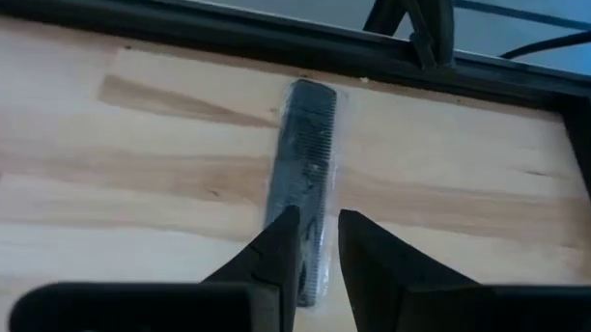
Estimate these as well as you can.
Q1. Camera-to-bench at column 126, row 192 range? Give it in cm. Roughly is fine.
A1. 15 centimeters

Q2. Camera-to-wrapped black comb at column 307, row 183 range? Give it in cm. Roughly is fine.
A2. 17 centimeters

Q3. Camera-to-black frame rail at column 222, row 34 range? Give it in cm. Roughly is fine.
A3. 19 centimeters

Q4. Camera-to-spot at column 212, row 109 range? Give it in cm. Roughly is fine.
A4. 18 centimeters

